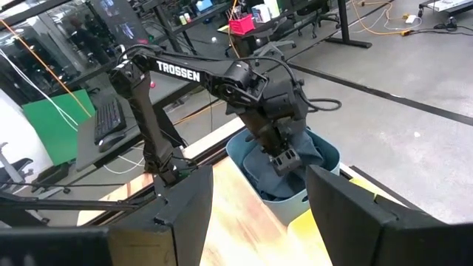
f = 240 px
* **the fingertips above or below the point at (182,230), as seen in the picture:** above
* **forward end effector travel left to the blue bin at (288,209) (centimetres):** 29.0
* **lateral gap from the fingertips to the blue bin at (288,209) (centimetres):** 8.1 to the right
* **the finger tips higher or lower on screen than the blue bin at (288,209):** higher
